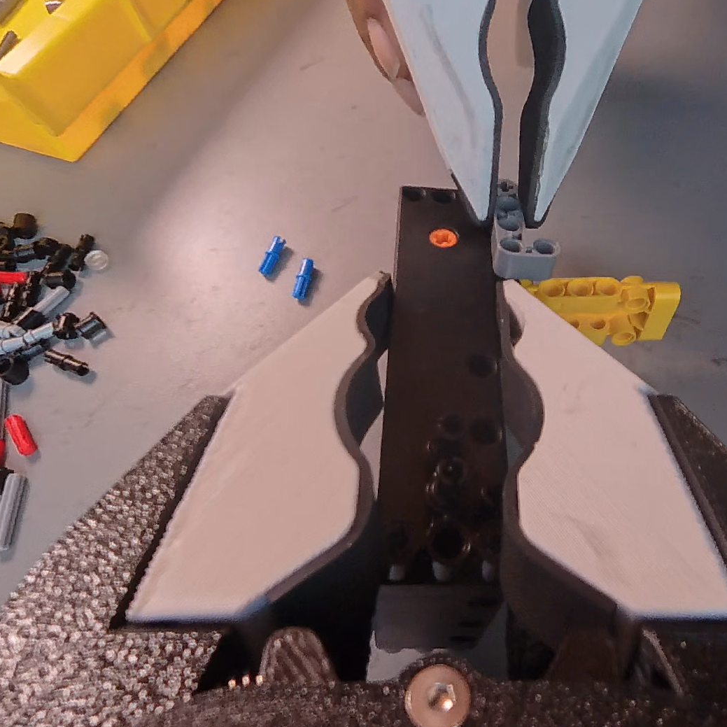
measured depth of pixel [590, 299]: 149 mm.
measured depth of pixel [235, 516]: 79 mm.
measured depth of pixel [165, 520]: 80 mm.
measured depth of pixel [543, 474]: 78 mm.
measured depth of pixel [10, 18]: 332 mm.
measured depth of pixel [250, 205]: 243 mm.
